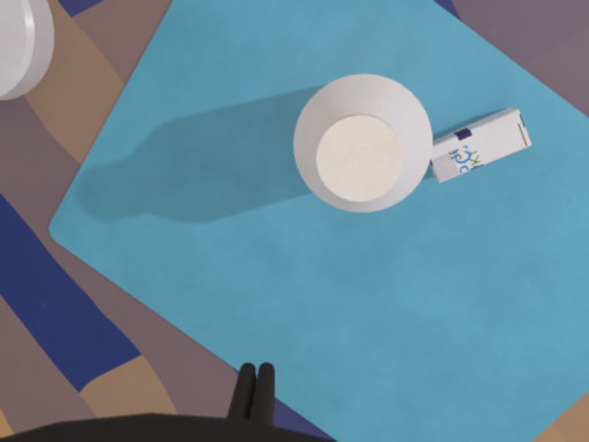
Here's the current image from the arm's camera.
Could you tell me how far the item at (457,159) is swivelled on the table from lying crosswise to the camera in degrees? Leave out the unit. 25
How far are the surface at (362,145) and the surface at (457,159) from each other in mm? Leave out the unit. 121
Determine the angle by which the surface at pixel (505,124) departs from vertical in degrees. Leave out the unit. 89
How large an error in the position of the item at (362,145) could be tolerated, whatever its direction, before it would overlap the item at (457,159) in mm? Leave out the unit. 6
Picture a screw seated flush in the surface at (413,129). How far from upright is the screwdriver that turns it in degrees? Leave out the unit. 58
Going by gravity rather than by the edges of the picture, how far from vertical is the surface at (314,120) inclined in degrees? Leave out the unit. 32
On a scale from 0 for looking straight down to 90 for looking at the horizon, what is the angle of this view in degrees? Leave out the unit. 18
